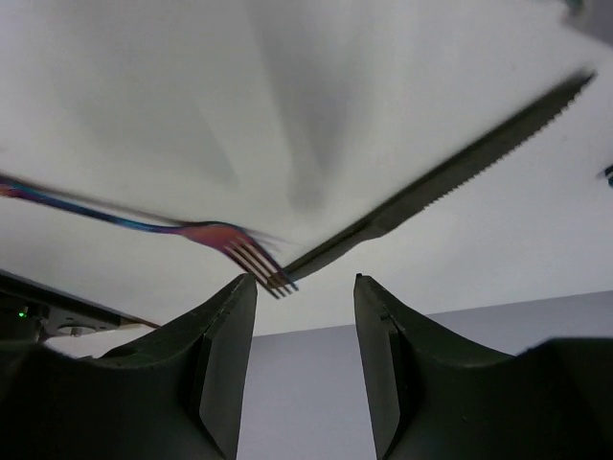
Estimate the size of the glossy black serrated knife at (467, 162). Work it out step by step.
Real span ~ 19.1 cm
Opposite edges: (293, 279), (592, 79)
Span in pixels = sqrt((592 - 293)**2 + (279 - 79)**2) = 360 px
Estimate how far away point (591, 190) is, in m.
0.189
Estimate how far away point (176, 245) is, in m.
0.209
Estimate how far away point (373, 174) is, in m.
0.161
